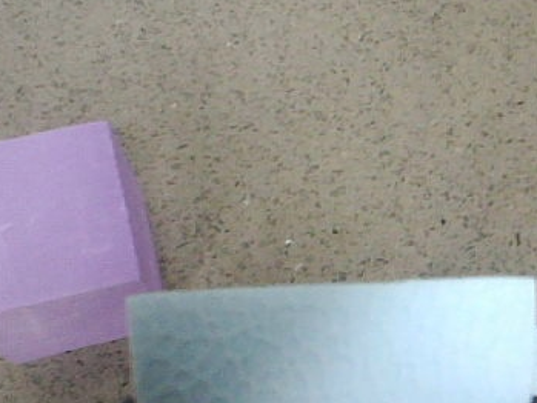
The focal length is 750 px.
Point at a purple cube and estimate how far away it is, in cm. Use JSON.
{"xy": [45, 237], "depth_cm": 24.3}
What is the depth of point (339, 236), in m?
0.314
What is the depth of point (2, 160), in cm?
25.1
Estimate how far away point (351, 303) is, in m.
0.100
